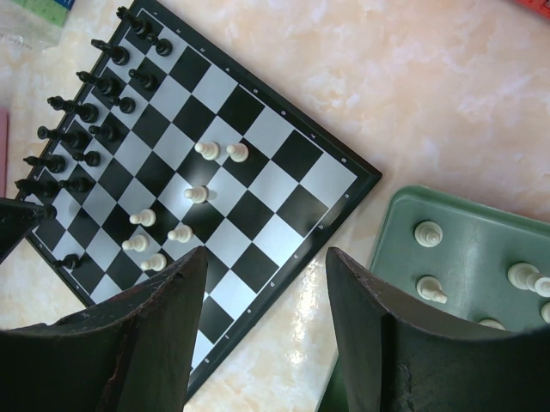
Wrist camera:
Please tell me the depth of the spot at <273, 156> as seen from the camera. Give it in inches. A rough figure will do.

I'd say 11 inches.

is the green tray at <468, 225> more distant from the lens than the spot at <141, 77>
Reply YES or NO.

NO

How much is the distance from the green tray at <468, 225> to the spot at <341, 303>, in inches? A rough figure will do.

approx 7 inches

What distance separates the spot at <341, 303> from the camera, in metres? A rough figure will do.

0.12 metres from the camera.

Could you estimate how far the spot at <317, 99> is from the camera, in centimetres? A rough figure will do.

28 centimetres.

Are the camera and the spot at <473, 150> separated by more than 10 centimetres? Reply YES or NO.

YES

